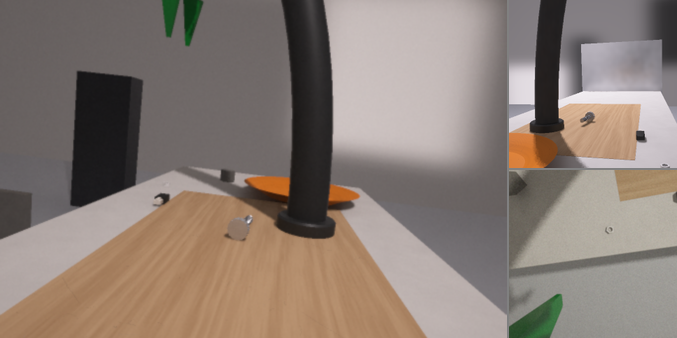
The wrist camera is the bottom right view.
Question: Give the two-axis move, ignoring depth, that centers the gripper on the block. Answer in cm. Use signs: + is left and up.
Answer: [19.7, 6.7]

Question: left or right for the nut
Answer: left

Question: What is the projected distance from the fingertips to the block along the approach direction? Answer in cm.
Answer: 26.3

